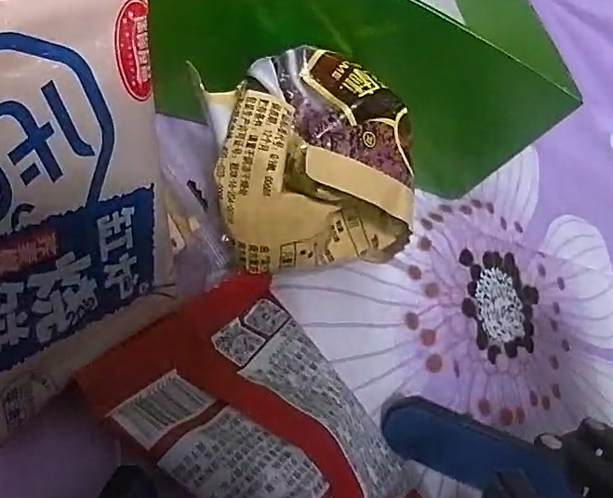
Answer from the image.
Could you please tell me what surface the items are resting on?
A purple and white floral cloth.
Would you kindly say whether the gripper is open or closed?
The gripper appears to be open.
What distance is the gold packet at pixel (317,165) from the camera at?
roughly 125 mm
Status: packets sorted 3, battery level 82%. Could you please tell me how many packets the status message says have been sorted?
The status message says 3 packets have been sorted.
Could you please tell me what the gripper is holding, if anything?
The gripper does not appear to be holding anything.
